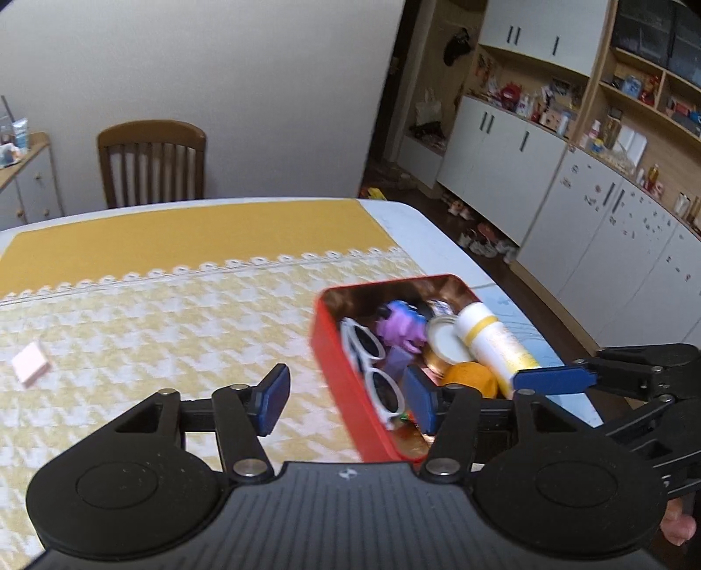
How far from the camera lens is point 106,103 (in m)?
0.731

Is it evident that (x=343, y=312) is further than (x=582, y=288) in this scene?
No

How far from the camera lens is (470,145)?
2.175 meters

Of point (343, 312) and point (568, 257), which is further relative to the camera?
point (568, 257)

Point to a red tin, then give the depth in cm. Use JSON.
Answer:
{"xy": [333, 372], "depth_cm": 28.3}

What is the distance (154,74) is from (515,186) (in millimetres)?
2093

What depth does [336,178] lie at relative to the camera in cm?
135.6

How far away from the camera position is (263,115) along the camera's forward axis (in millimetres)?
1040

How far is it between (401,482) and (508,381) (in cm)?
25.5

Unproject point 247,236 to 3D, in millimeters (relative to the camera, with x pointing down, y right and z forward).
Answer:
(-82, -145, 461)

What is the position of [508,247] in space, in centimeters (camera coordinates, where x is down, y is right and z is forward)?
(-30.9, 112.9, 208.1)

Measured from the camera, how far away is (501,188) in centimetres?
201.7

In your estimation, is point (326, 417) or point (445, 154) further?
point (445, 154)

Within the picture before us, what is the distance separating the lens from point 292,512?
0.047m

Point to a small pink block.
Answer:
(30, 364)

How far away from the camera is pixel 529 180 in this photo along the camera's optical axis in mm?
1797

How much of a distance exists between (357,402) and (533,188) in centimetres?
207.7

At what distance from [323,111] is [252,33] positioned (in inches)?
16.54

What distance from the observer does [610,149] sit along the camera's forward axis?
133.7 cm
